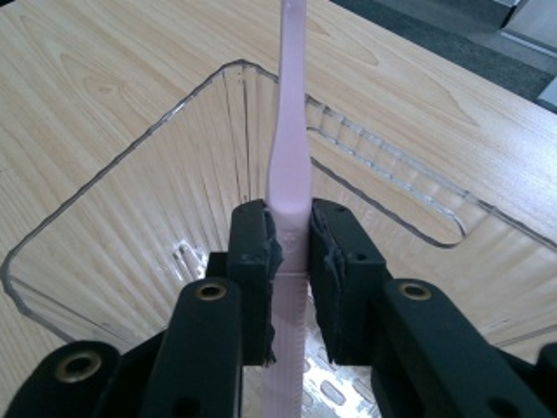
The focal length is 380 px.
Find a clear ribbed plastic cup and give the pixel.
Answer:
(105, 175)

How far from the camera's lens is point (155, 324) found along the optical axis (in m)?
0.184

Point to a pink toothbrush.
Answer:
[288, 131]

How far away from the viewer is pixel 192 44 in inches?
11.83

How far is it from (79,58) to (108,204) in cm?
14.9

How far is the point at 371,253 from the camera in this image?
0.078 metres

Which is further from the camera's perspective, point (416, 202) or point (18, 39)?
point (18, 39)

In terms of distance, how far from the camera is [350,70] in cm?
28.7

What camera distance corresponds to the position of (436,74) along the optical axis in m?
0.287

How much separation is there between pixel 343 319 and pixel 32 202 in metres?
0.219

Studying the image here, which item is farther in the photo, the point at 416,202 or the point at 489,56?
the point at 489,56

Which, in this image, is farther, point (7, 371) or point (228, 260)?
point (7, 371)

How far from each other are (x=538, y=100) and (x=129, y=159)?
123.4 centimetres

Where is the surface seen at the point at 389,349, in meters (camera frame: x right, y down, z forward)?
(0.020, 0.026, 0.070)

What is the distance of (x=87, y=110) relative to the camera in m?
0.261

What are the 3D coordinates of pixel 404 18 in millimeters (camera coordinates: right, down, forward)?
(437, -663, 1337)

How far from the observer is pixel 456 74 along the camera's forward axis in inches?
11.35

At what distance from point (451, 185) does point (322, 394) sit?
0.471 feet

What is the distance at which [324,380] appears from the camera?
175 mm
